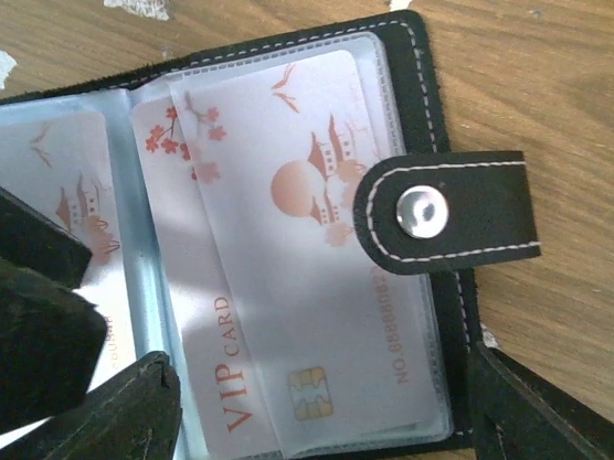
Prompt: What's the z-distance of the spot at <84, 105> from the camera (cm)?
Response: 10.8 cm

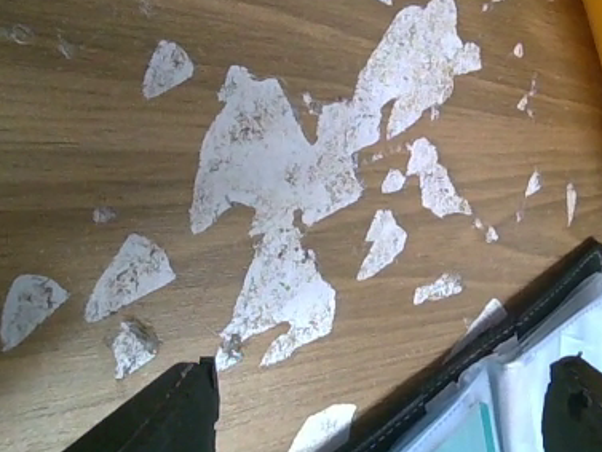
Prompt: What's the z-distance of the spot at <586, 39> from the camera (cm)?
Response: 19.9 cm

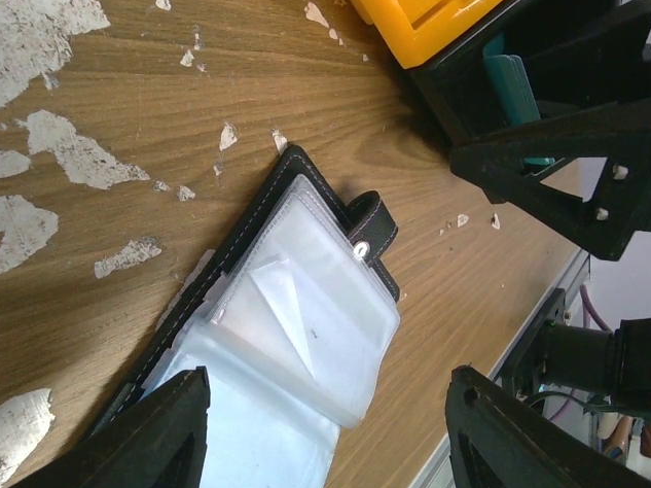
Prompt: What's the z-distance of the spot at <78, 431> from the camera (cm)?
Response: 10.6 cm

